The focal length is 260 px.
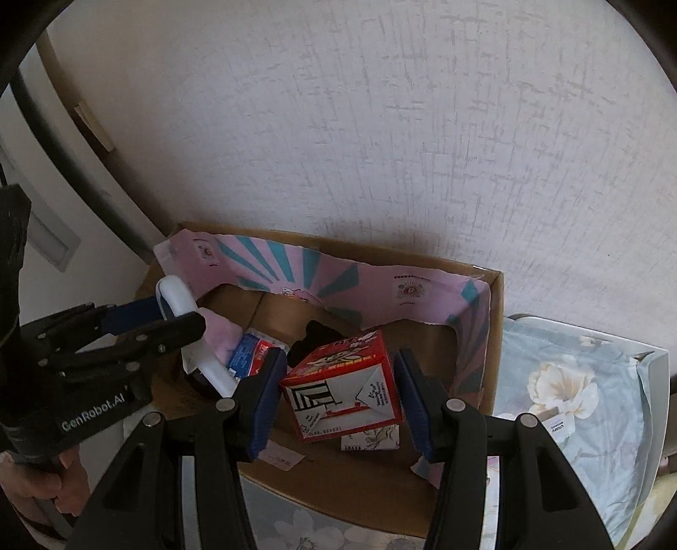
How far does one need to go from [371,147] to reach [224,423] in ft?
0.486

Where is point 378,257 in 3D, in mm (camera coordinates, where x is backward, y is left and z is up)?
(-189, -29, 22)

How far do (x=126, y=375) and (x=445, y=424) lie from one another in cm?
14.0

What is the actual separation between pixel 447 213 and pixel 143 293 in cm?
27.2

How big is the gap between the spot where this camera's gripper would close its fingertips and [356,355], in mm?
27

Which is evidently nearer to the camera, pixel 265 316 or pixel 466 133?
pixel 466 133

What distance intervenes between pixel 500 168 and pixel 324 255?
0.133 m

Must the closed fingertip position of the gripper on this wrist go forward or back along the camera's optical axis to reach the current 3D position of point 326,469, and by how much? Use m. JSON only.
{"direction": "forward", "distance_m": 0.029}

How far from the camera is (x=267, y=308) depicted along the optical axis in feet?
0.870

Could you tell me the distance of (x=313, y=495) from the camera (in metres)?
0.118

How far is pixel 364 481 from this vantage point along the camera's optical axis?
14.9 centimetres

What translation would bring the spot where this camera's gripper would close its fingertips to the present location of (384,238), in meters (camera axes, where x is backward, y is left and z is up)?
(-0.054, -0.032, 0.072)

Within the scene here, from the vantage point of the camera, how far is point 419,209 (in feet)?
0.507

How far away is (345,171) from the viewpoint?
152mm

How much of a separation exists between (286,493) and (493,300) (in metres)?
0.173

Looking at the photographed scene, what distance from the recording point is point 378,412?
94mm

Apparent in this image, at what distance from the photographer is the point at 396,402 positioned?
9.4 centimetres

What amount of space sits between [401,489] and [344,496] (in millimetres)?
48

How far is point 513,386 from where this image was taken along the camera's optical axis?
7.00 inches

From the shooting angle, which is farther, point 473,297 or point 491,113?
point 473,297

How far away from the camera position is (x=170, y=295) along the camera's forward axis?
155mm

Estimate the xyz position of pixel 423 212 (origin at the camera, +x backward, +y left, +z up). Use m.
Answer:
(-0.155, -0.054, 0.048)

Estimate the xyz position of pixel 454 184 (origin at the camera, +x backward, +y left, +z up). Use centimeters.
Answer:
(-12.9, -6.6, 5.9)

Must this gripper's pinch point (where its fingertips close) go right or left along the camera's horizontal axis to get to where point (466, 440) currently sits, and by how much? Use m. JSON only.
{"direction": "right", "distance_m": 0.033}

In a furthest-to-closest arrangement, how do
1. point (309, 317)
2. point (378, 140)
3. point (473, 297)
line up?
point (309, 317) > point (473, 297) > point (378, 140)

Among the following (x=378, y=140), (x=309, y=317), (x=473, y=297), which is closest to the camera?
(x=378, y=140)

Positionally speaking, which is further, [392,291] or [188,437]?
[392,291]
